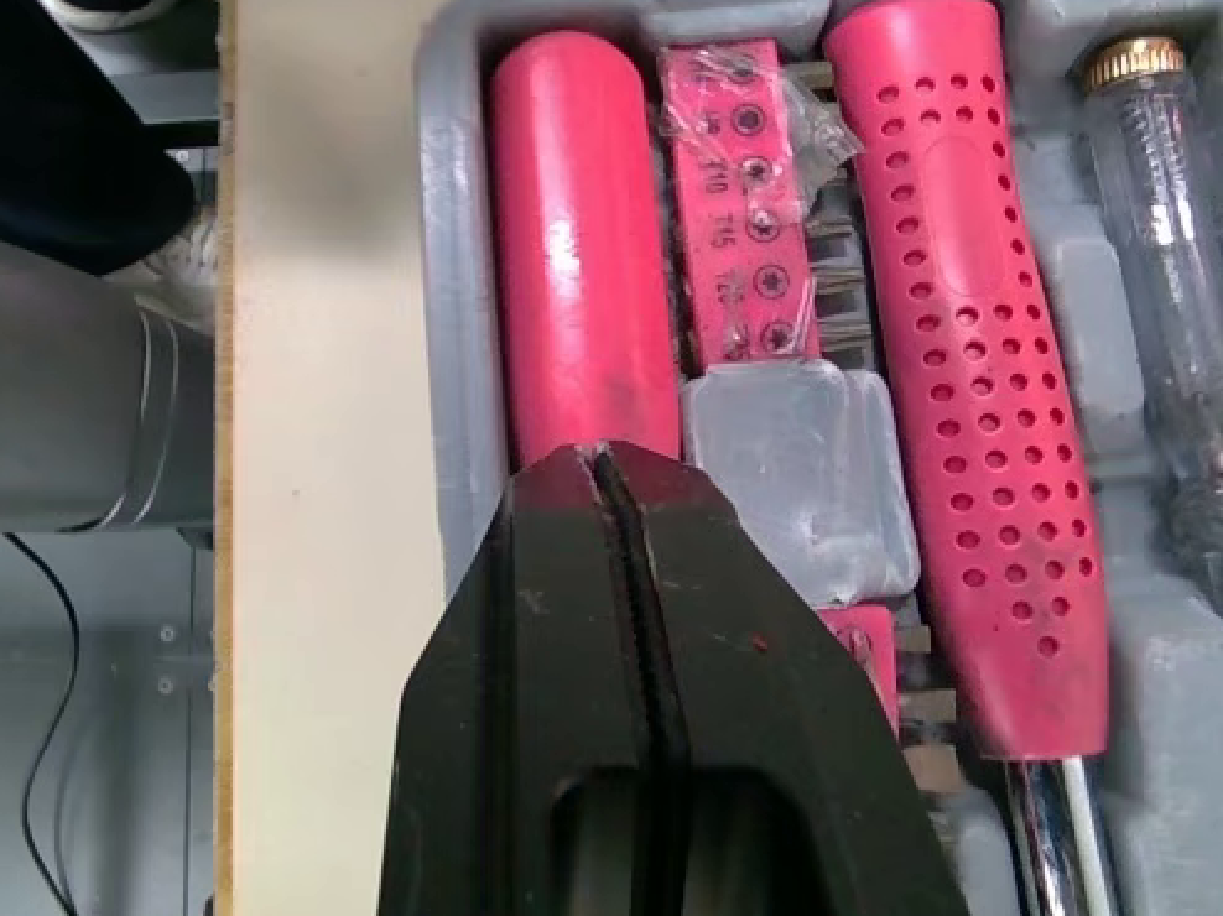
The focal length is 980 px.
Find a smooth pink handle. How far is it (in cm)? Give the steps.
Position in the image: (578, 246)
Opposite edges: (499, 252), (663, 242)
Apparent size = √((663 − 499)² + (252 − 242)²) = 164 px
True size ≈ 2.2 cm
Depth = focal length × true size ÷ apparent size = 980 × 2.2 ÷ 164 = 13.1 cm
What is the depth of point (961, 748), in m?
0.12
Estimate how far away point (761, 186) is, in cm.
13.1
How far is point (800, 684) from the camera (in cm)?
6.3
